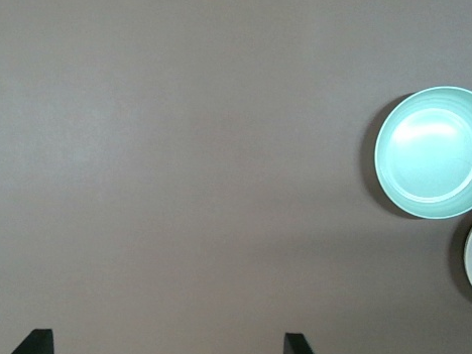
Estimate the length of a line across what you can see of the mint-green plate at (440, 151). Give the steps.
Actual span: about 19.8 cm
Edge pixels: (441, 87), (441, 218)
Apparent span = 218 - 87 = 131 px
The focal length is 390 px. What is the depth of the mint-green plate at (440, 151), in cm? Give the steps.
Depth = focal length * actual span / apparent span = 390 * 19.8 / 131 = 58.9 cm
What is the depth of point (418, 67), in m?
0.594
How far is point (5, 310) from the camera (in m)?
0.651
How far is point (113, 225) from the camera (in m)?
0.631
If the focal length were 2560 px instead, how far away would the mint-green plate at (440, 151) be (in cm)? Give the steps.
Depth = focal length * actual span / apparent span = 2560 * 19.8 / 131 = 386.9 cm
